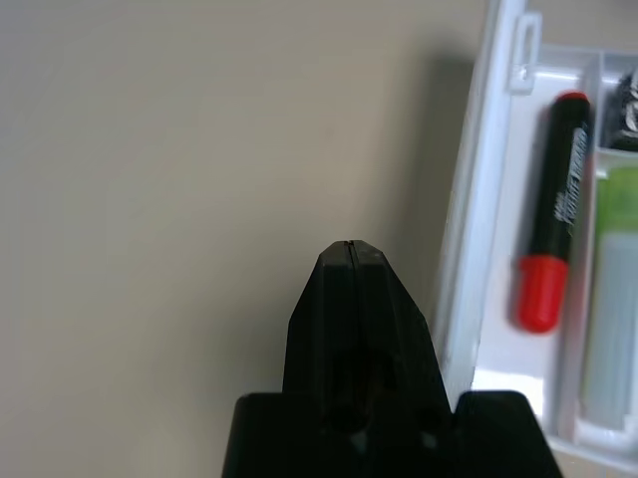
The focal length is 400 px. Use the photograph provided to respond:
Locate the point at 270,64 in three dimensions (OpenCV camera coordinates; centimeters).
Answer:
(-3.1, -11.6, 25.6)

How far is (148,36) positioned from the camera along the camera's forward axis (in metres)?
0.279

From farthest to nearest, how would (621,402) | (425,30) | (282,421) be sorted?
(425,30), (621,402), (282,421)

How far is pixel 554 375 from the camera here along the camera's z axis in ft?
0.548

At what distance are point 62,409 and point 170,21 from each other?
0.259m

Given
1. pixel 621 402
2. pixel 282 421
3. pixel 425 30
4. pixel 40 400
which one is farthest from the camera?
pixel 425 30

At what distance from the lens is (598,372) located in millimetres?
163

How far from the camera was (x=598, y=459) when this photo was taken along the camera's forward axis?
0.153m

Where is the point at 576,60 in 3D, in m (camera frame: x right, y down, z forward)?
(0.148, -0.104, 0.224)

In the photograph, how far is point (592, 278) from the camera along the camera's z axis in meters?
0.171

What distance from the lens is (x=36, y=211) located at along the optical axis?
0.237 m

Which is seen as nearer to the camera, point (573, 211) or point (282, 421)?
point (282, 421)

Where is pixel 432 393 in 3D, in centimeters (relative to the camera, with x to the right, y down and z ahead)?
(1.9, 2.5, 6.5)

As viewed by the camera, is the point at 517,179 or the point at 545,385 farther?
the point at 517,179

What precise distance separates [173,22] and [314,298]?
0.914 ft

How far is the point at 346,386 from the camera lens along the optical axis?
66 millimetres

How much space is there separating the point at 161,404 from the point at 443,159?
0.191 meters

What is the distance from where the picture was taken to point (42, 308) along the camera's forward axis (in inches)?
8.38

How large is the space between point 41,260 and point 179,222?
0.275ft

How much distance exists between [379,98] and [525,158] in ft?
0.296

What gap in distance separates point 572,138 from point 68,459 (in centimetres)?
28.8

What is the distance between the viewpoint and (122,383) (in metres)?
0.193

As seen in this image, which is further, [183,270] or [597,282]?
[183,270]
